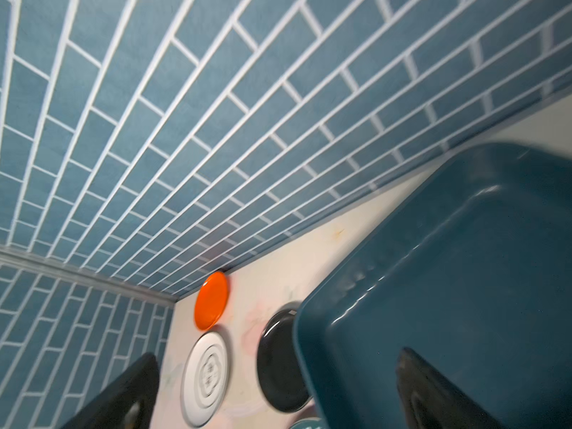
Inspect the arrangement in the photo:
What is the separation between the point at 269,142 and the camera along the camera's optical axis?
39.6 centimetres

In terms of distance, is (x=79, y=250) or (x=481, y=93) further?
(x=79, y=250)

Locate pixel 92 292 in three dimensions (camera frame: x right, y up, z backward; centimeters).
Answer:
(-60.0, -22.7, -70.4)

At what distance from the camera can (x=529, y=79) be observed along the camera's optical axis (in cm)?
34.8

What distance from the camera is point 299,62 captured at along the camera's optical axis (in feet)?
1.026

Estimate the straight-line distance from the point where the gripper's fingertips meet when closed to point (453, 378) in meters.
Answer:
0.286

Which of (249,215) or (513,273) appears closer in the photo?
(513,273)

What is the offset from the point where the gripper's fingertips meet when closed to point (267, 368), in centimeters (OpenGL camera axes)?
(-2.8, -21.4, -34.3)

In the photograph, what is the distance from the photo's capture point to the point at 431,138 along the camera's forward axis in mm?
408

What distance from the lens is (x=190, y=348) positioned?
2.137 ft

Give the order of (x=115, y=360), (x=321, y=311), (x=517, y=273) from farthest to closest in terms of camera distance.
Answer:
(x=115, y=360) → (x=321, y=311) → (x=517, y=273)

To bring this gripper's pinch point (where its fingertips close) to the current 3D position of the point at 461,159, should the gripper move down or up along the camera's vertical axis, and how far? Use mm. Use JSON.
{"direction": "up", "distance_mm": 116}

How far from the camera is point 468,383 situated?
26.2cm

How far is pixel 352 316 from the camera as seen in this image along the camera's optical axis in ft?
1.242

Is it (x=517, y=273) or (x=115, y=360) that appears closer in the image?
(x=517, y=273)

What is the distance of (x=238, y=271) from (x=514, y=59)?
62.4cm

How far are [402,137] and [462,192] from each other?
12.5 centimetres

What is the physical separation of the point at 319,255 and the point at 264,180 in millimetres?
175

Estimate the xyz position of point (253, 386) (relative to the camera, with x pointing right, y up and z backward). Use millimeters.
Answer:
(-65, -316, -458)

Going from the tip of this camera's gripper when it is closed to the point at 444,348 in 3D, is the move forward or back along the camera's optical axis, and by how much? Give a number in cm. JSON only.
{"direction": "forward", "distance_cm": 19.5}

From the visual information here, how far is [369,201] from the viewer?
462mm

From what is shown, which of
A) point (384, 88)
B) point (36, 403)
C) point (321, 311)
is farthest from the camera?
point (36, 403)

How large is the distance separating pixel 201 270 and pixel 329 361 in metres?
0.500

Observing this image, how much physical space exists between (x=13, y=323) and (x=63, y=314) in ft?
0.317

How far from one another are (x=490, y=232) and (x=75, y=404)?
95.0 centimetres

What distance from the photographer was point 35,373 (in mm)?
547

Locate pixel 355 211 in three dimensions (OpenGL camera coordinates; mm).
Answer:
(133, 4, -473)
